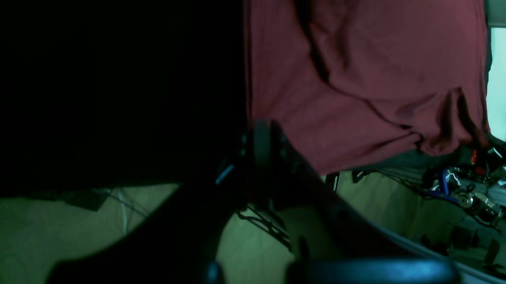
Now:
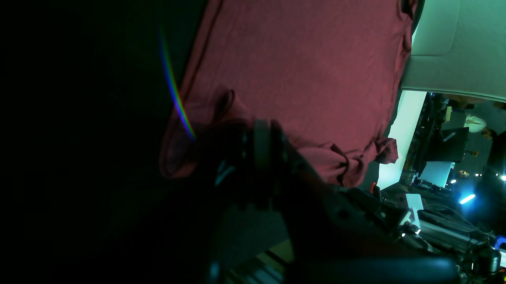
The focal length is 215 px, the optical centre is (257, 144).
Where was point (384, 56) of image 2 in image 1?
out of view
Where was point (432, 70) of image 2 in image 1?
out of view
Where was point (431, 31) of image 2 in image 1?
out of view
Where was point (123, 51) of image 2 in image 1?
out of view
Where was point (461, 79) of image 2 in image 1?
out of view
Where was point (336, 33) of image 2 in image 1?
out of view
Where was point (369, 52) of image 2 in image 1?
out of view
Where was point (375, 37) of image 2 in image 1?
out of view
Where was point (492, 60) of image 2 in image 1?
out of view
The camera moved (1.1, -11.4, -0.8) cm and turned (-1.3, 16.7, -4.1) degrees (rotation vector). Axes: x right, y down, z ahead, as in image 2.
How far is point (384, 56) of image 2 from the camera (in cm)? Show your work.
In image 1: out of view, so can't triangulate
Depth by eye ≈ 46.1 cm
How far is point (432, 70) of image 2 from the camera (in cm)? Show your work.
In image 1: out of view, so can't triangulate
Depth by eye ≈ 64.1 cm
